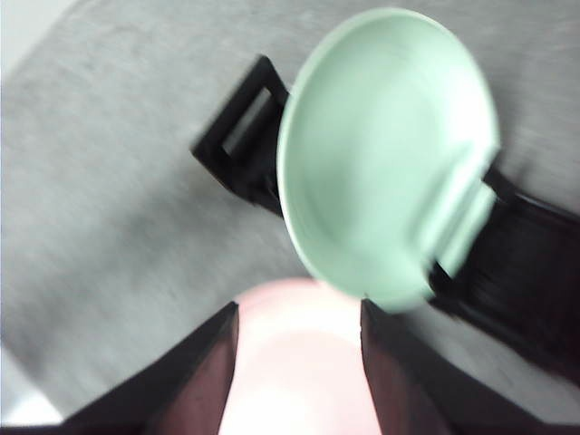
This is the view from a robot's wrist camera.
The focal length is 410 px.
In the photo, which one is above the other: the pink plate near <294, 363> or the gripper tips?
In the photo, the gripper tips are above the pink plate near <294, 363>.
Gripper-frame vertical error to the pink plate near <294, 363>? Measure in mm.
Go 170 mm down.
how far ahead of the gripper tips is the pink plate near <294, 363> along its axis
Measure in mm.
About 174 mm, forward only.
